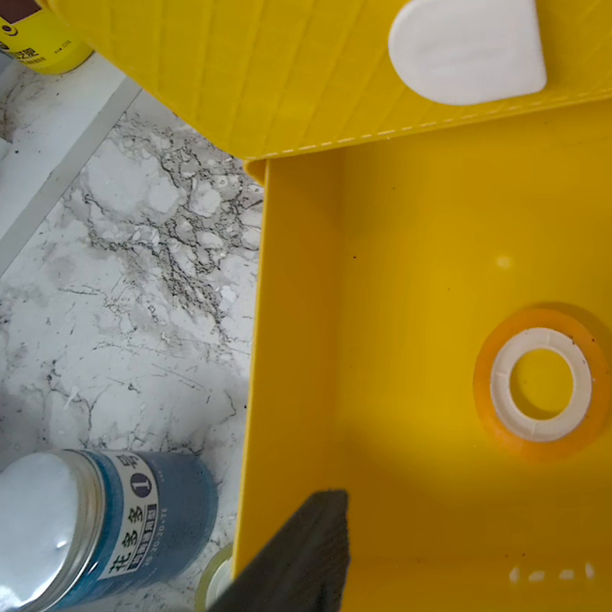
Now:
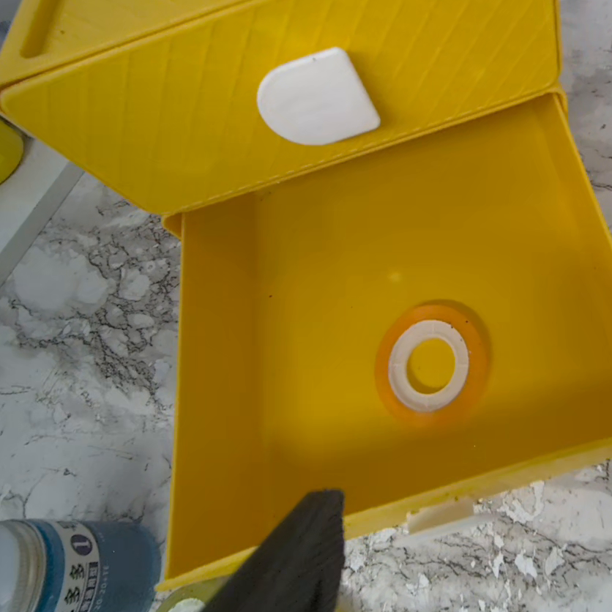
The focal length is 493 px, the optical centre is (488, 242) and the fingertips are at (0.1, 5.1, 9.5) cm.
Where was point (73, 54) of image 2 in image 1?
out of view
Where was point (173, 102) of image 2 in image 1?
[274, 23]
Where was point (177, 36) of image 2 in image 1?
out of view
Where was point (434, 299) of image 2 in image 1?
[557, 302]
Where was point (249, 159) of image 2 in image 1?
[361, 106]
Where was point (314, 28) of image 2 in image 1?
out of view
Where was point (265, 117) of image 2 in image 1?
[394, 60]
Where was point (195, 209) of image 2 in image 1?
[283, 156]
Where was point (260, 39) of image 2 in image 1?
out of view
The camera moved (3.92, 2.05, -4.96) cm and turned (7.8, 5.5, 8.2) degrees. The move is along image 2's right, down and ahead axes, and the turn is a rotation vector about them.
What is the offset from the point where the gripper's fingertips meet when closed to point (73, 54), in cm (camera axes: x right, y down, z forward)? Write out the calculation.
In image 1: out of view, so can't triangulate
Depth by eye ≈ 15.2 cm
Right of the camera ≈ -12.9 cm
Down from the camera ≈ -5.4 cm
From the fingertips = (right, down, depth) - fingertips = (-12.9, -5.4, 15.2) - (0.1, 5.1, 9.5) = (-13.0, -10.5, 5.7) cm
Between the fingers? no
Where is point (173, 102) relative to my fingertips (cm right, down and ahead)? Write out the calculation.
In image 1: (274, 23)
Lens distortion: small
Without the rotation = (274, 23) rotated by (-7.8, -5.5, -8.2) degrees = (202, 126)
Parallax in x = 202 - 173 = 29 px
Pixels from centre = 202 - 488 = -286 px
Depth = (focal length * move right - pixels from centre * move ahead) / parallax = (493 * 3.92 - (-286) * (-4.96)) / 29 = (1932.56 - 1418.56) / 29 = 514 / 29 = 17.7 cm
Right of the camera ≈ -11.4 cm
Down from the camera ≈ -4.7 cm
From the fingertips = (right, down, depth) - fingertips = (-11.4, -4.7, 17.7) - (0.1, 5.1, 9.5) = (-11.5, -9.8, 8.2) cm
Between the fingers? no
